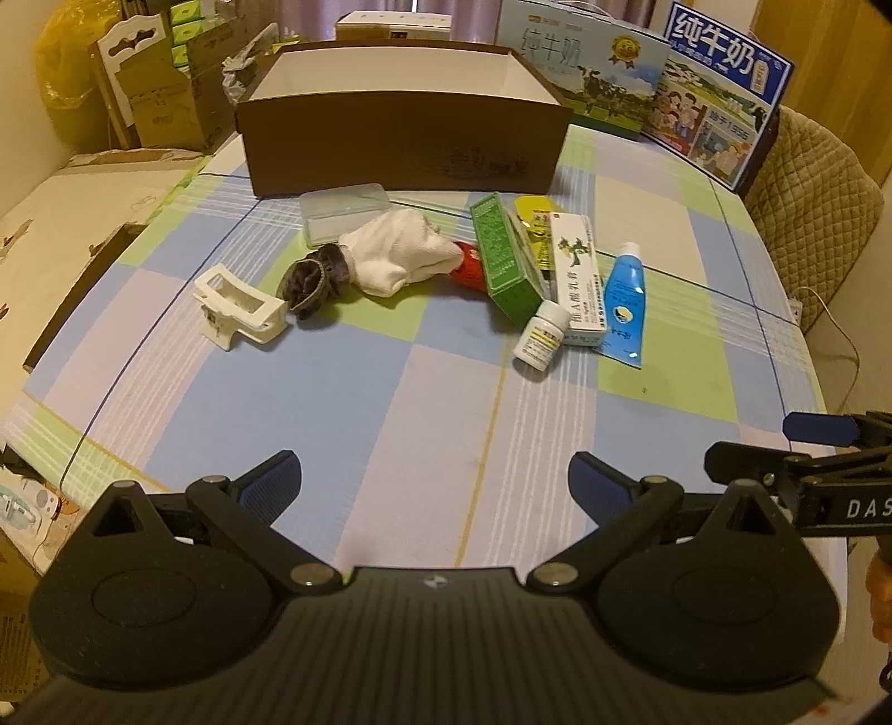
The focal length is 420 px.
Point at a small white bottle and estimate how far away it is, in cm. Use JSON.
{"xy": [540, 341], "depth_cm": 28.7}
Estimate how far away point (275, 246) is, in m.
0.37
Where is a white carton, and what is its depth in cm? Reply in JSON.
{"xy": [577, 280], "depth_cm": 32.4}
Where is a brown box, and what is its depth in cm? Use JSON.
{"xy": [394, 114], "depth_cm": 35.3}
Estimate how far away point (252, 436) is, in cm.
25.7
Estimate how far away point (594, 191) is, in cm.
47.5
